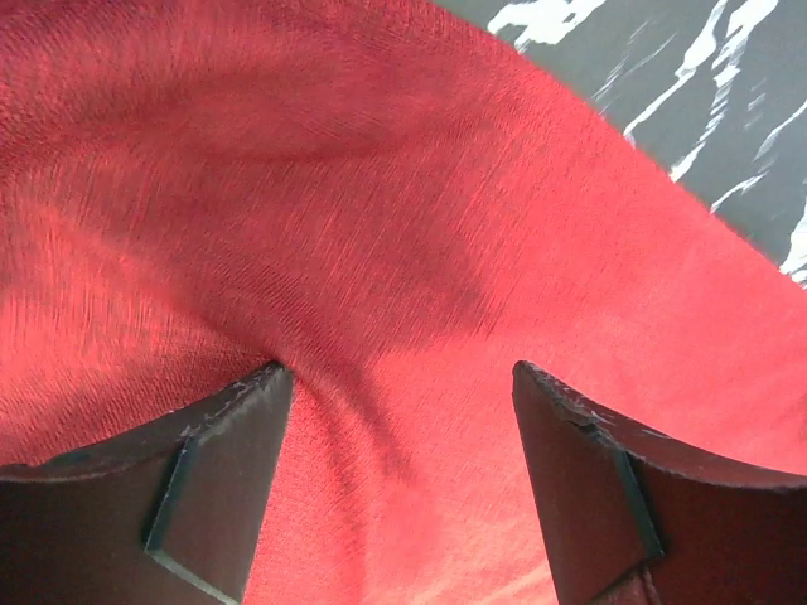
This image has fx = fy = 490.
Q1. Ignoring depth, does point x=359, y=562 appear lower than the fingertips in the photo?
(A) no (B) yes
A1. (B)

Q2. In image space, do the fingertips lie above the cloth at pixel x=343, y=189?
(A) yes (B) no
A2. (B)

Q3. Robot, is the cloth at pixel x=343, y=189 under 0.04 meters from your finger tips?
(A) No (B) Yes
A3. (A)

